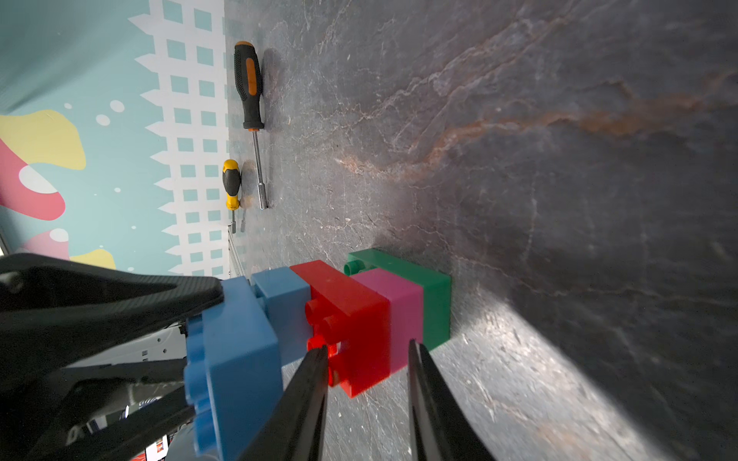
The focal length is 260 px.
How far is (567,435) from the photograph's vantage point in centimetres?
9.0

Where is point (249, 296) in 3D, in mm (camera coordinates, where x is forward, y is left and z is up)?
(108, 48, -29)

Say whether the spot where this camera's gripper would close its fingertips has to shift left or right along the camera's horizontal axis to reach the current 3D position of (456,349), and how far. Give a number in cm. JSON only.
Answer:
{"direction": "right", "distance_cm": 3.9}

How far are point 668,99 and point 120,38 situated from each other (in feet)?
2.352

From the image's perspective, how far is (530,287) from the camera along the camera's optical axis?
0.310 feet

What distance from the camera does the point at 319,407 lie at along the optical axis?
85 mm

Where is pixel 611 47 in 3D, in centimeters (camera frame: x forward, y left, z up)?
(7.1, -6.8, 4.5)

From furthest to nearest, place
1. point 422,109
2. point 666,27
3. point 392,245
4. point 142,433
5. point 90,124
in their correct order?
point 90,124
point 392,245
point 422,109
point 142,433
point 666,27

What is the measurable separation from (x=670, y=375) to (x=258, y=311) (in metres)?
0.124

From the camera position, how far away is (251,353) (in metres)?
0.074

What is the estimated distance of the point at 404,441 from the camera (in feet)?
0.545

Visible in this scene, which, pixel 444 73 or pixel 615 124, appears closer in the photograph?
pixel 615 124

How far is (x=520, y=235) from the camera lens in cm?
9.6

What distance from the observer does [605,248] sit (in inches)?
3.01

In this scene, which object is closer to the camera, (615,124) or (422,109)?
(615,124)

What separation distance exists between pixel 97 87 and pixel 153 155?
5.40 inches

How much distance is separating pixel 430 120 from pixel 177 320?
0.428 feet

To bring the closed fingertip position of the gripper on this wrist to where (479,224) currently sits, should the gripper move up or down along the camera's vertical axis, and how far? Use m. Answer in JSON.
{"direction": "up", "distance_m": 0.051}

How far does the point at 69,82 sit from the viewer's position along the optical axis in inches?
18.08

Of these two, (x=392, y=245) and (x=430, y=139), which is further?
(x=392, y=245)

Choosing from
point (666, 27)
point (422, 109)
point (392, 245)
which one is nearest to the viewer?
point (666, 27)

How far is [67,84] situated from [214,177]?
27.9 centimetres

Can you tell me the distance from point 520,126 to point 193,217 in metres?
0.779

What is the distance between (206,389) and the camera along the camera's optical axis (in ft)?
0.248

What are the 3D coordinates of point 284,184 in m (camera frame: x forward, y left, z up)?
(0.304, 0.093, 0.043)

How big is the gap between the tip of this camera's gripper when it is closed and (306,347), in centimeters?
3.7

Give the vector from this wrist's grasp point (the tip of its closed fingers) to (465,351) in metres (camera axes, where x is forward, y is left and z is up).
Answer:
(0.026, -0.042, -0.005)
